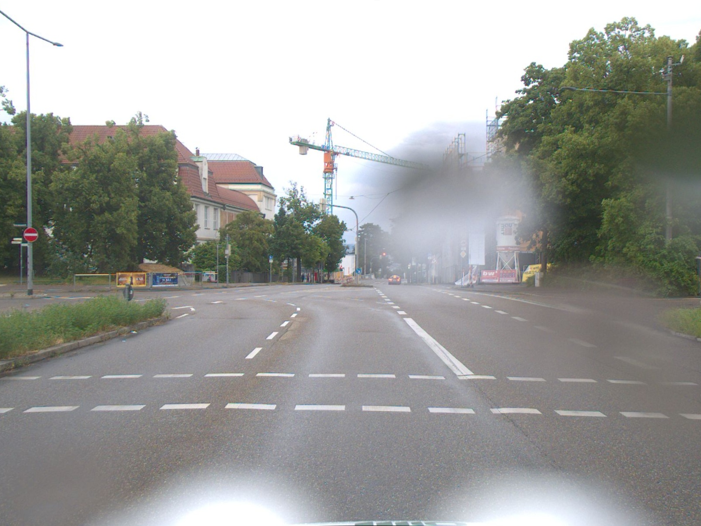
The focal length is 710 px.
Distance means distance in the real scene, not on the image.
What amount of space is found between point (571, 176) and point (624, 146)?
3.05m

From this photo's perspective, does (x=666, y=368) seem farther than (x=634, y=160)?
No

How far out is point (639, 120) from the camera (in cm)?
3549

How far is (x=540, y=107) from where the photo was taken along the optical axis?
43244 mm

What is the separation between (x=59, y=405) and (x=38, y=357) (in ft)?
13.3

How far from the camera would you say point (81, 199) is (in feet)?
162

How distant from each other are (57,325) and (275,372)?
609 cm

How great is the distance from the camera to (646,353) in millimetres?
13075

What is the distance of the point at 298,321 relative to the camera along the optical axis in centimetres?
1901

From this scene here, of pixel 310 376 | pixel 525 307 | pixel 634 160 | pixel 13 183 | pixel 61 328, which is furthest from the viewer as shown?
pixel 13 183

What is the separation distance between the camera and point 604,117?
38020 millimetres

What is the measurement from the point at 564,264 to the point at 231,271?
30313 mm

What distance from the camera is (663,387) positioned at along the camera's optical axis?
9.08m

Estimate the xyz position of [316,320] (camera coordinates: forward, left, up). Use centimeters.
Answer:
(1917, 91, -149)

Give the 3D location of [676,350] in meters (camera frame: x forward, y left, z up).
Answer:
(13.69, -6.39, -1.62)

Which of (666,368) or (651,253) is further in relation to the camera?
(651,253)

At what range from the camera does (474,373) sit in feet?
32.5

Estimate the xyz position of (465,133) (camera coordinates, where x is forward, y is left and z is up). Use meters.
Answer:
(74.94, -12.20, 13.12)

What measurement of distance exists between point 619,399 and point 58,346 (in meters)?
9.37

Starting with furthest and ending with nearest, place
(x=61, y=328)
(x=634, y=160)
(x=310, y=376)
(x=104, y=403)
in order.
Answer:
1. (x=634, y=160)
2. (x=61, y=328)
3. (x=310, y=376)
4. (x=104, y=403)

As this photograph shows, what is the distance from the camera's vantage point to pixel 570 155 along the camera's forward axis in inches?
1459

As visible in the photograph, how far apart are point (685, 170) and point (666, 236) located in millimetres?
4942

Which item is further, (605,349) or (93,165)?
(93,165)
